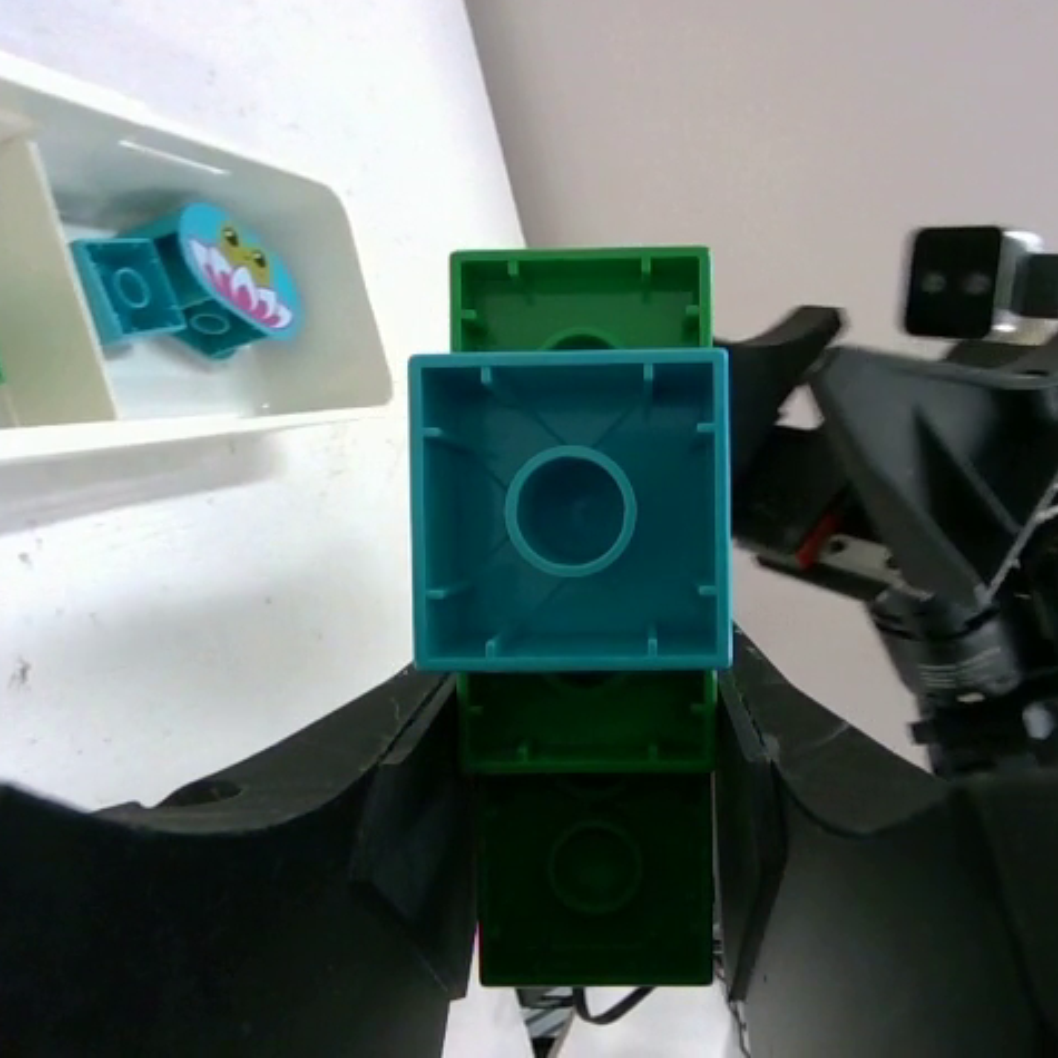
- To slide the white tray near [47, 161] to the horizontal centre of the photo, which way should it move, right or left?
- Right.
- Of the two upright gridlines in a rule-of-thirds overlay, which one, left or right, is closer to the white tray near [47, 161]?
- Left.
